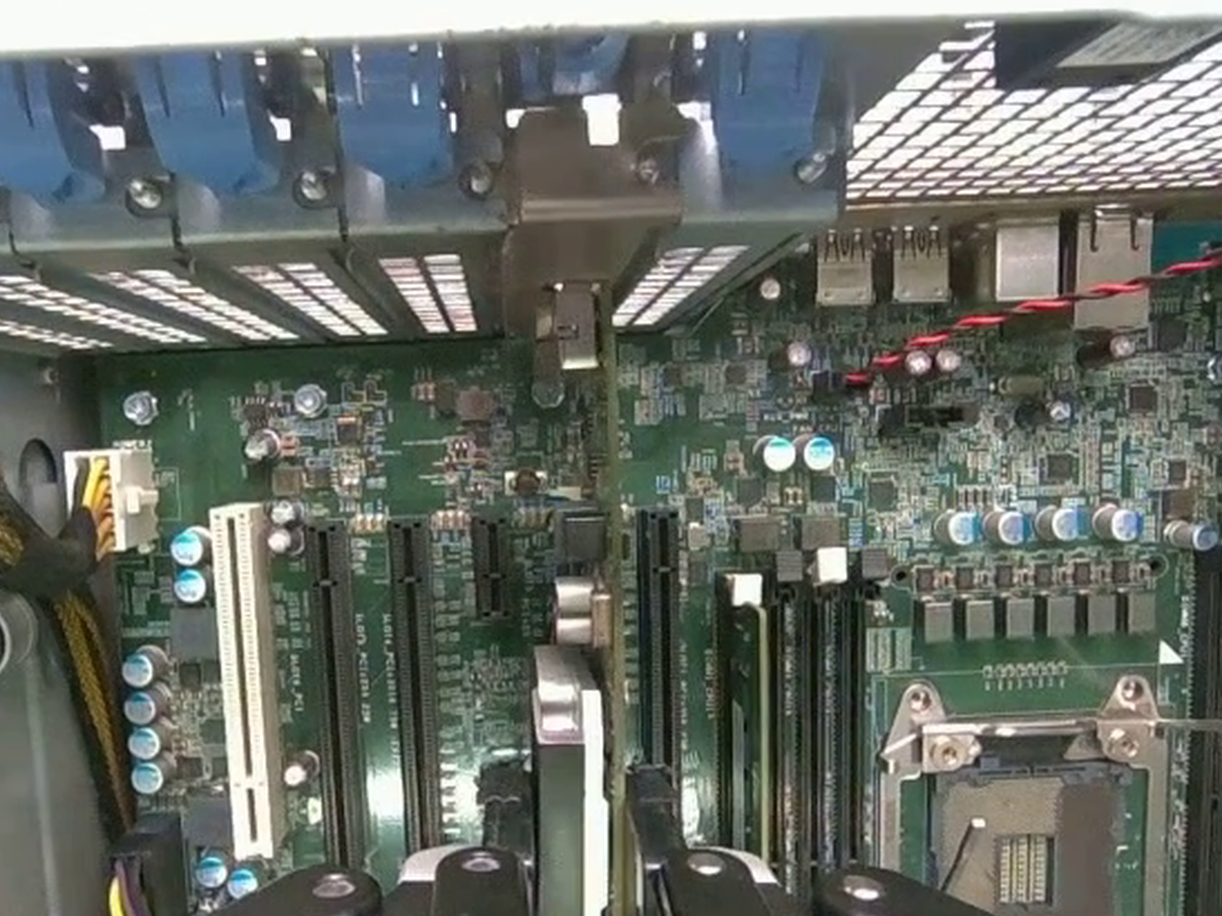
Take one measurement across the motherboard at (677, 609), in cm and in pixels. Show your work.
True size ≈ 27.4 cm
Opposite edges: (119, 588), (1193, 629)
Apparent size = √((1193 − 119)² + (629 − 588)²) = 1075 px
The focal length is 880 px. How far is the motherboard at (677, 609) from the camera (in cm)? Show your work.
Depth = focal length × true size / apparent size = 880 × 27.4 / 1075 = 22.4 cm
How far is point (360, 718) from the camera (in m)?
0.222
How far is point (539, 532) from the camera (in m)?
0.219
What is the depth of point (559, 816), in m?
0.145
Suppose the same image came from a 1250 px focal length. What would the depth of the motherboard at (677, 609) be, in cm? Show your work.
Depth = focal length × true size / apparent size = 1250 × 27.4 / 1075 = 31.9 cm
